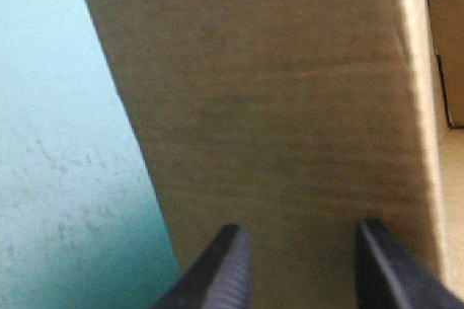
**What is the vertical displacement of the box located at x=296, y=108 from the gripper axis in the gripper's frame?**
0.034 m up.

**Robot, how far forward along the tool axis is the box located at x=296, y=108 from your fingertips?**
~0.012 m.

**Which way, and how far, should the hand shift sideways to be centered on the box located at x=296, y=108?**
0.002 m to the left.

